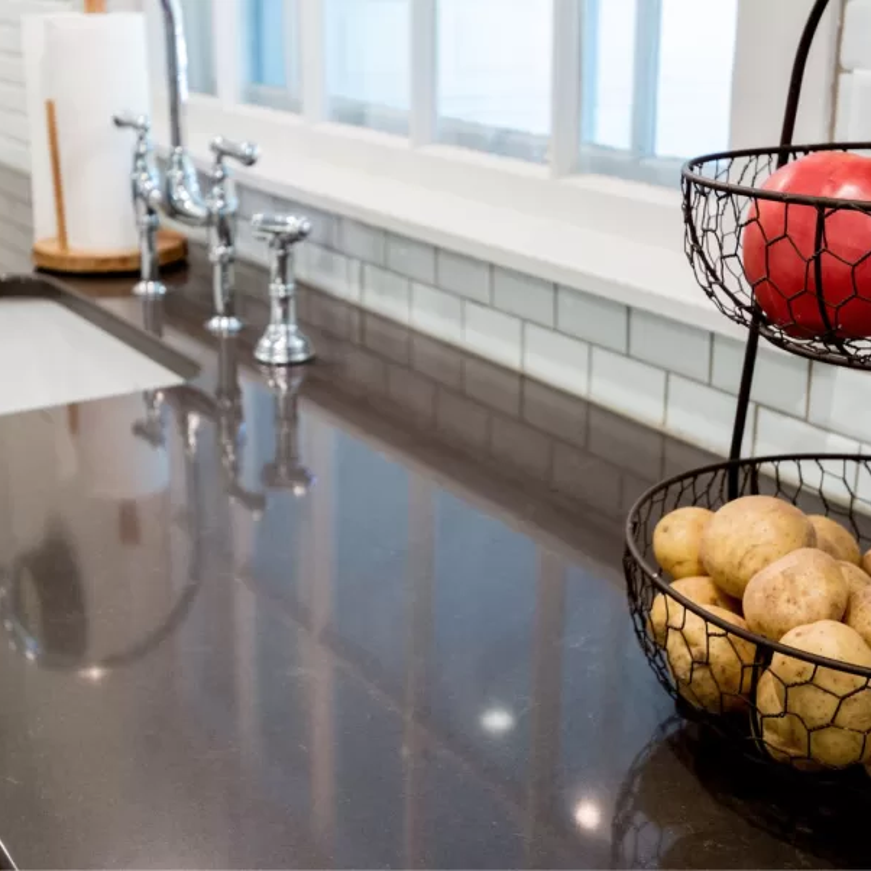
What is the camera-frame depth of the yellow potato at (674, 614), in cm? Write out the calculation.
Edges: (647, 627), (730, 600)
Physical size across the view ≈ 5.0 cm
Size in pixels = √((730 − 647)² + (627 − 600)²) = 87 px
Focal length ≈ 1340 px
Depth = focal length × physical size ÷ size in pixels = 1340 × 5.0 ÷ 87 = 77.0 cm
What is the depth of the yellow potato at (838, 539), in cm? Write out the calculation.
Edges: (808, 520), (861, 553)
Physical size across the view ≈ 3.8 cm
Size in pixels = √((861 − 808)² + (553 − 520)²) = 62 px
Depth = focal length × physical size ÷ size in pixels = 1340 × 3.8 ÷ 62 = 82.1 cm
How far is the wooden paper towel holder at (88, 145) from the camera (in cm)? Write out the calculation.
Edges: (83, 12), (95, 275)
Physical size across the view ≈ 38.2 cm
Size in pixels = √((95 − 83)² + (275 − 12)²) = 263 px
Depth = focal length × physical size ÷ size in pixels = 1340 × 38.2 ÷ 263 = 194.6 cm
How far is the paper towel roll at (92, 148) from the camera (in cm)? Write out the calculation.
Edges: (84, 13), (97, 253)
Physical size across the view ≈ 34.1 cm
Size in pixels = √((97 − 84)² + (253 − 13)²) = 240 px
Depth = focal length × physical size ÷ size in pixels = 1340 × 34.1 ÷ 240 = 190.4 cm
